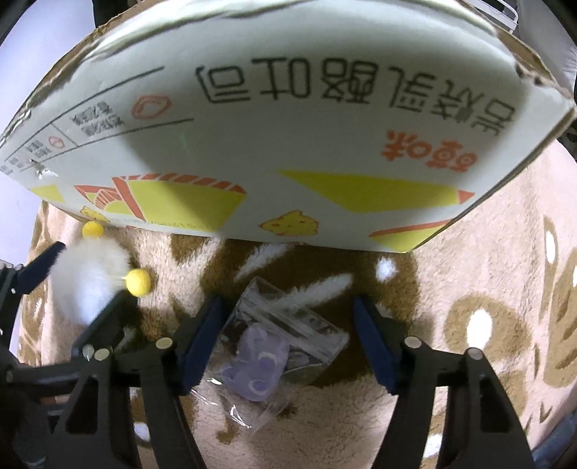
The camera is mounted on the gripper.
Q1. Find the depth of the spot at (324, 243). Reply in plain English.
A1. The estimated depth of the spot at (324, 243) from the camera is 11.1 cm.

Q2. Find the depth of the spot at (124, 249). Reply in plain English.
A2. The estimated depth of the spot at (124, 249) from the camera is 12.1 cm.

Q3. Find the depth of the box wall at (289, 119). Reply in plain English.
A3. The estimated depth of the box wall at (289, 119) from the camera is 3.8 cm.

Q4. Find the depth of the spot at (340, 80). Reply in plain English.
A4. The estimated depth of the spot at (340, 80) from the camera is 2.8 cm.

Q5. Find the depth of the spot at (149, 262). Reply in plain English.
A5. The estimated depth of the spot at (149, 262) from the camera is 12.4 cm.

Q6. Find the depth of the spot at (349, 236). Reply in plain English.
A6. The estimated depth of the spot at (349, 236) from the camera is 9.6 cm.

